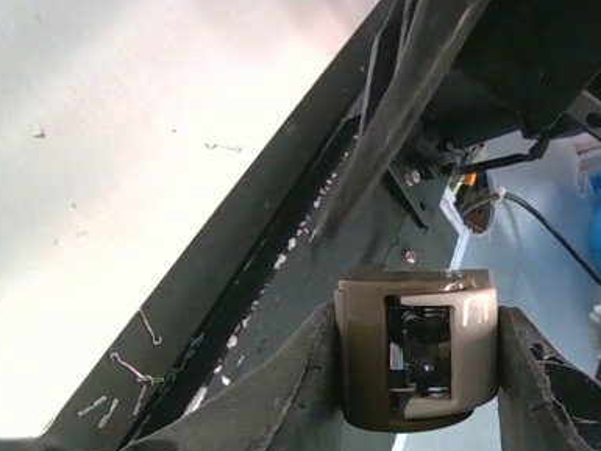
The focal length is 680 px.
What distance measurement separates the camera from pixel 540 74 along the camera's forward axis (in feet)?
0.59

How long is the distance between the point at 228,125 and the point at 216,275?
0.240ft

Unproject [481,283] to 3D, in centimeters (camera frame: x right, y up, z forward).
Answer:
(3.4, -1.1, 12.3)

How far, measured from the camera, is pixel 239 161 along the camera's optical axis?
33.5 cm

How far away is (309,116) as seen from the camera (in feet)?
1.28

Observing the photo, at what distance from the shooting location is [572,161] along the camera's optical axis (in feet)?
2.54

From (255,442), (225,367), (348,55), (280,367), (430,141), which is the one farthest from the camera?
(430,141)

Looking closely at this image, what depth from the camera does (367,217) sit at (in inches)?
15.84

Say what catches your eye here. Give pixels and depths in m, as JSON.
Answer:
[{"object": "beige stapler", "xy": [419, 348], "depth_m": 0.119}]

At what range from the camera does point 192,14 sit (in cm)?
33.7

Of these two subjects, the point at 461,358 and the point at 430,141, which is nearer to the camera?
the point at 461,358

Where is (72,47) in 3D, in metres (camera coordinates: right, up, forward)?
(-0.086, 0.068, 0.281)

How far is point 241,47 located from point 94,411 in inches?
7.48

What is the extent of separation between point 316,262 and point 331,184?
1.99 inches

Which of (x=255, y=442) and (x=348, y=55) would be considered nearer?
(x=255, y=442)

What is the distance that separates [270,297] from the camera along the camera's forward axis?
32.5 centimetres

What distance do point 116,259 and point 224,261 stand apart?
59mm

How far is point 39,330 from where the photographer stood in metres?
0.24
